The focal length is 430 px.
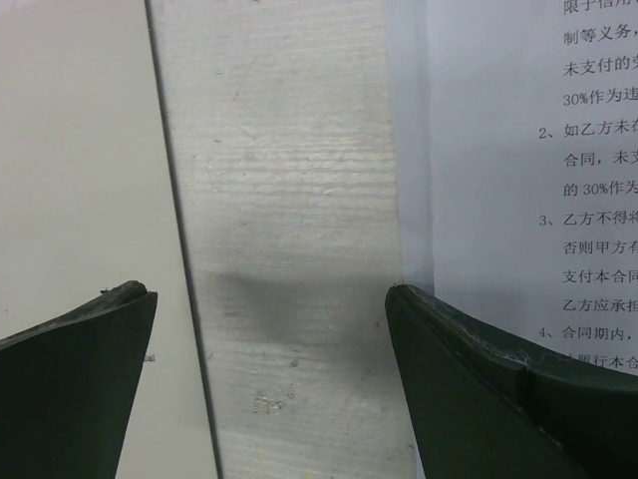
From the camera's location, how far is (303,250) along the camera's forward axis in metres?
0.161

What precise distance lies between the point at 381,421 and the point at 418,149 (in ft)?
0.321

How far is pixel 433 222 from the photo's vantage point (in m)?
0.149

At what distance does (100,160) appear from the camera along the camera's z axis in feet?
0.588

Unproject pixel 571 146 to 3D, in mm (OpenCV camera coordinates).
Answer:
(76, -28, 137)

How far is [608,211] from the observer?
0.447 feet

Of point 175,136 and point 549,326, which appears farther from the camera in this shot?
point 175,136

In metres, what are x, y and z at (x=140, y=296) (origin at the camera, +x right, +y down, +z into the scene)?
(-0.057, 0.018, 0.132)

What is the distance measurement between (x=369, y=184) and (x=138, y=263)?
0.103 metres

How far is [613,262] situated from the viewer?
138mm

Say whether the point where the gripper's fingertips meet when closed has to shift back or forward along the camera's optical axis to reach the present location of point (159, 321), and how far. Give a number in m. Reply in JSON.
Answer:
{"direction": "forward", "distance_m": 0.032}

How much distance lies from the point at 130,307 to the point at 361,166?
8.9 cm

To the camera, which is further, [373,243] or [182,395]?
[182,395]

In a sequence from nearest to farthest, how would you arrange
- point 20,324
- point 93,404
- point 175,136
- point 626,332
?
point 93,404 < point 626,332 < point 175,136 < point 20,324

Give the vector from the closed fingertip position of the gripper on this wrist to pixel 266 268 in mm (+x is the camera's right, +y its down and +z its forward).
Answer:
(-3, -7, 17)

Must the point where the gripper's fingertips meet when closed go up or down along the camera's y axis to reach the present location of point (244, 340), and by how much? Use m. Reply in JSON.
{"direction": "down", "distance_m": 0.022}

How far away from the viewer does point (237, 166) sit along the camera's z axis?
0.538ft

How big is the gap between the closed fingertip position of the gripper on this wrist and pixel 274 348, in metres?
0.031

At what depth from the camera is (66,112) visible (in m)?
0.182

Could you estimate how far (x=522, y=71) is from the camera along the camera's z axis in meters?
0.138

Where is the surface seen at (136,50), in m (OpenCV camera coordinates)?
(-0.075, -0.077, 0.170)

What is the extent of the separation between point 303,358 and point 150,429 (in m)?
0.083

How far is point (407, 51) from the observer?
145mm

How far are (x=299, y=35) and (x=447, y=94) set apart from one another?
55 mm

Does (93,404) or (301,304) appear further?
(301,304)

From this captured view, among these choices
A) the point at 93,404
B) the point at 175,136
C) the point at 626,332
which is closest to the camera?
the point at 93,404

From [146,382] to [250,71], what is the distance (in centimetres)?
13.8
